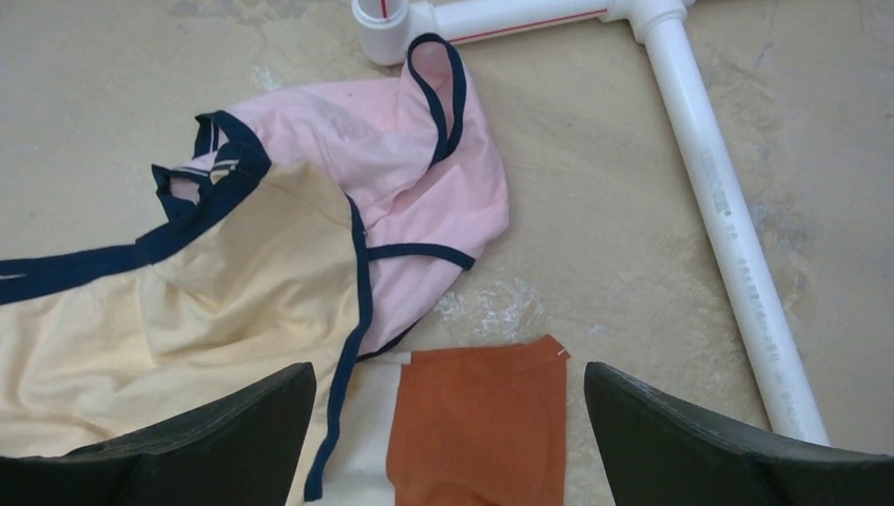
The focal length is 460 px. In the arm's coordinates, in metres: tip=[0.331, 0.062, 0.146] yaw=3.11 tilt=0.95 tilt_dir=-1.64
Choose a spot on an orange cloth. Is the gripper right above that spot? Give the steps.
Orange cloth: pixel (480, 423)
Where the gripper would land: (437, 366)
Offset right in the image ≈ 0.024 m
Offset up in the image ≈ -0.031 m
Image right, in the arm's axes = (cos(yaw), sin(yaw)) = (cos(3.11), sin(3.11)) = (-1.000, 0.032)
Image up, in the arm's axes = (-sin(yaw), cos(yaw)) = (-0.032, -1.000)
Move = offset right × image right + offset up × image up = 0.024 × (-1.000, 0.032) + (-0.031) × (-0.032, -1.000) = (-0.023, 0.032) m
New position = tip + move = (0.331, 0.062) + (-0.023, 0.032) = (0.308, 0.094) m
Distance to move = √((-0.023)² + 0.032²) = 0.039 m
Lined up (within 0.02 m)? 0.039 ≥ 0.02, so no
